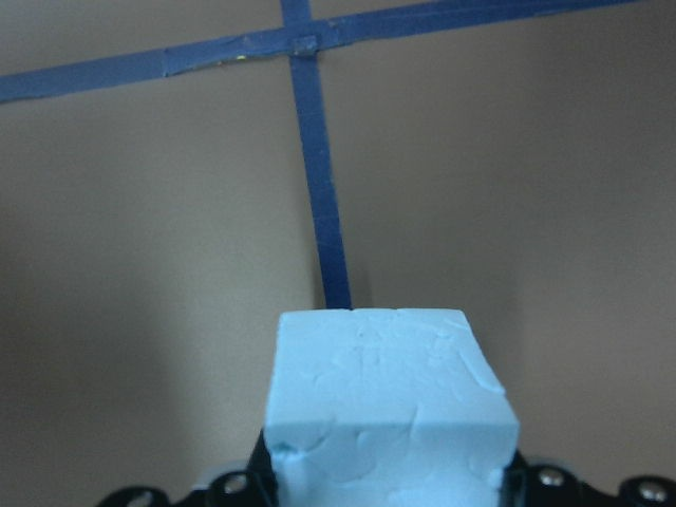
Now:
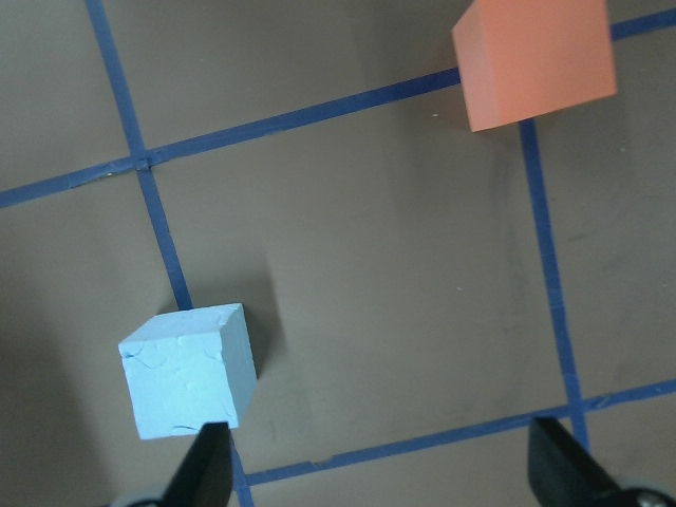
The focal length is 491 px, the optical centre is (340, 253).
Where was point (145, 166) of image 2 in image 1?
[309, 48]
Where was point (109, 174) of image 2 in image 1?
[239, 58]
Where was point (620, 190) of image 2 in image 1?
out of view
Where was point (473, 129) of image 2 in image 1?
out of view
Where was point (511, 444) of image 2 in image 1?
out of view
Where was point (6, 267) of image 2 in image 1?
[31, 209]
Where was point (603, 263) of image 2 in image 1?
out of view
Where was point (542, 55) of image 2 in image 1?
out of view
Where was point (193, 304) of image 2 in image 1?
[352, 304]
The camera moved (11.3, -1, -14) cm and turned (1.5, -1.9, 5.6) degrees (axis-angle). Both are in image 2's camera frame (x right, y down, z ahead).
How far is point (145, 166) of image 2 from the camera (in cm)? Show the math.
Match in image 1: (309, 48)
Lens distortion: small
Corrected for the turn = (309, 48) rotated by (-1.5, 1.9, -5.6) degrees = (307, 66)
Shift in x = 307 - 145 = 162 px
Pixels from centre = 307 - 340 = -33 px
Depth = (focal length * move right - pixels from centre * move ahead) / shift = (491 * 11.3 - (-33) * (-14)) / 162 = (5548.3 - 462) / 162 = 5086.3 / 162 = 31.4 cm
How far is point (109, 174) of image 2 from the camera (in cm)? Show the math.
Match in image 1: (239, 58)
Lens distortion: small
Corrected for the turn = (239, 58) rotated by (-1.5, 1.9, -5.6) degrees = (239, 84)
Shift in x = 239 - 109 = 130 px
Pixels from centre = 239 - 340 = -101 px
Depth = (focal length * move right - pixels from centre * move ahead) / shift = (491 * 11.3 - (-101) * (-14)) / 130 = (5548.3 - 1414) / 130 = 4134.3 / 130 = 31.8 cm
